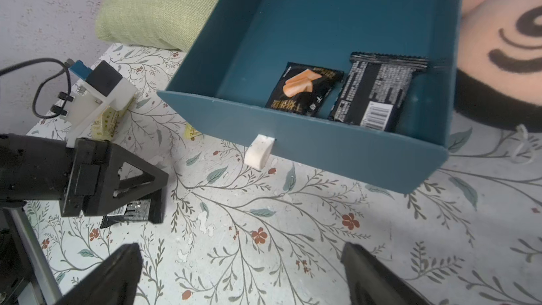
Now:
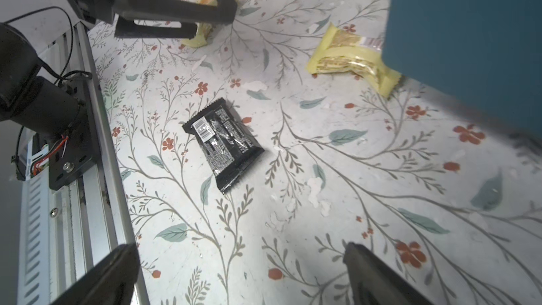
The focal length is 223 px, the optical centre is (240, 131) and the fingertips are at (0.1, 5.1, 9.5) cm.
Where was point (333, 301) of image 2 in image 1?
[223, 292]
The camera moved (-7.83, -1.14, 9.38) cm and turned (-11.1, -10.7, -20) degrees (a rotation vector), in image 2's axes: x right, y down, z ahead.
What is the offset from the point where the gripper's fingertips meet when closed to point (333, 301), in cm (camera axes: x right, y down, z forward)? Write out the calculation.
Same point in image 1: (223, 292)
Lens distortion: small
Corrected for the turn = (223, 292) rotated by (11.1, 10.7, 20) degrees = (223, 226)
Parallax in x = 223 - 333 = -110 px
Pixels from centre = 223 - 240 = -17 px
Depth = (focal length * move right - pixels from centre * move ahead) / parallax = (223 * (-7.83) - (-17) * 9.38) / (-110) = (-1746.09 - (-159.46)) / (-110) = -1586.63 / (-110) = 14.4 cm
Right of the camera ≈ 6.1 cm
Down from the camera ≈ 10.3 cm
From the fingertips = (right, down, depth) - fingertips = (6.1, 10.3, 14.4) - (0.1, 5.1, 9.5) = (6.0, 5.2, 4.9) cm
If I closed now, would that point be between the fingertips? no
